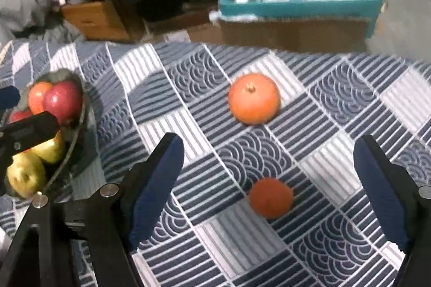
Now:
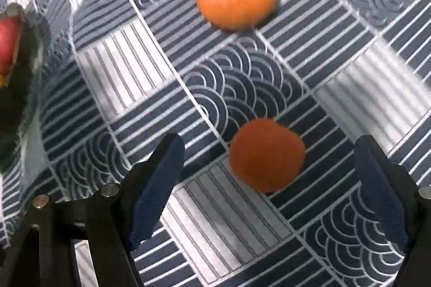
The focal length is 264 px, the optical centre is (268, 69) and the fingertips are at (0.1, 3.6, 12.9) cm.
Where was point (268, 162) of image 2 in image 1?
[272, 200]
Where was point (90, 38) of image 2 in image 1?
[148, 116]
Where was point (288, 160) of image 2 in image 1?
[283, 199]
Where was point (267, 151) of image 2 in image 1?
[272, 195]
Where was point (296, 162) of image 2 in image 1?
[288, 203]
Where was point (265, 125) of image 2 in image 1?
[270, 181]
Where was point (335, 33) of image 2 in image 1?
[314, 128]
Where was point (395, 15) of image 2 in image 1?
[355, 115]
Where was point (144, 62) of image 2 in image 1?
[190, 138]
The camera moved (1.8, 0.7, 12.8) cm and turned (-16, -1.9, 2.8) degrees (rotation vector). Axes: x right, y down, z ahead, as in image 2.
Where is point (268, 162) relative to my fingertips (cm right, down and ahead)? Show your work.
In image 1: (272, 200)
Lens distortion: too large to triangulate
Depth by eye ~ 13.9 cm
Right of the camera ~ 0.0 cm
Down from the camera ~ 5.1 cm
Offset = (right, down, depth) - fingertips = (0.0, 5.1, 13.9) - (0.1, 3.6, 12.9) = (-0.1, 1.5, 1.0) cm
Between the fingers? maybe
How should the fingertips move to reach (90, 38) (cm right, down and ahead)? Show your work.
In image 1: (148, 116)
Lens distortion: too large to triangulate
Depth by eye ~ 20.6 cm
Right of the camera ~ -16.7 cm
Down from the camera ~ -3.0 cm
Offset = (right, down, depth) - fingertips = (-16.7, -3.0, 20.6) - (0.1, 3.6, 12.9) = (-16.8, -6.6, 7.7) cm
Between the fingers? no
